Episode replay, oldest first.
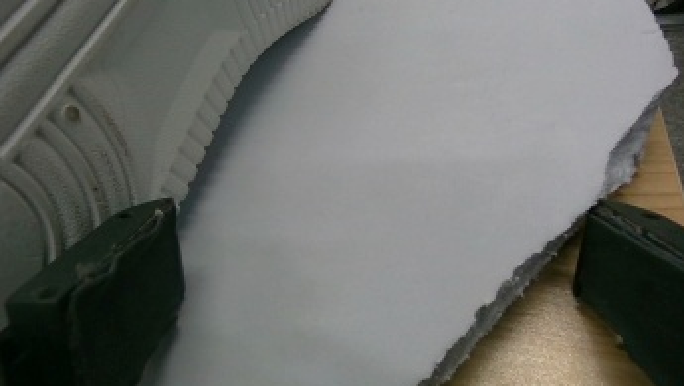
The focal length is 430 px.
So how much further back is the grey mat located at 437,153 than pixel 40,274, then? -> Approx. 0.050 metres.
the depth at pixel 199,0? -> Approx. 0.106 metres.
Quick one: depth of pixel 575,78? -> Approx. 0.114 metres.
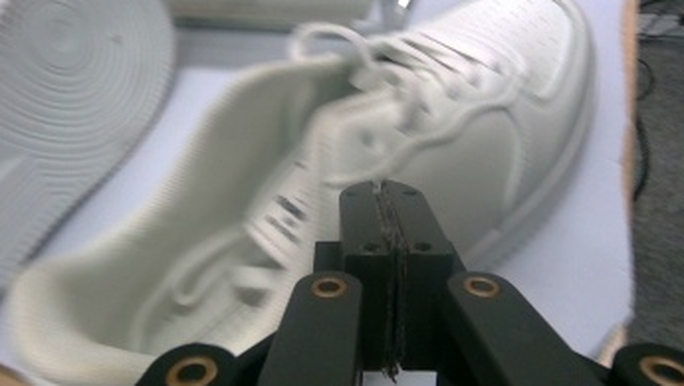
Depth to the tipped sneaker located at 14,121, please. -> Approx. 0.224 metres.
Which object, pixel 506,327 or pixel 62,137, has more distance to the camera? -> Pixel 62,137.
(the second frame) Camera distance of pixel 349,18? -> Approx. 0.320 metres.
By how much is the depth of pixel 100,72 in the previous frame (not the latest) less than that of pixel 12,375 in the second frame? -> 0.148 metres.
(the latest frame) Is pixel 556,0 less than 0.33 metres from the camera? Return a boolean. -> True
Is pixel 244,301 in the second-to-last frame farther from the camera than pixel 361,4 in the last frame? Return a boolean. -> False
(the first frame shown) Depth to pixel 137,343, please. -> Approx. 0.070 metres.
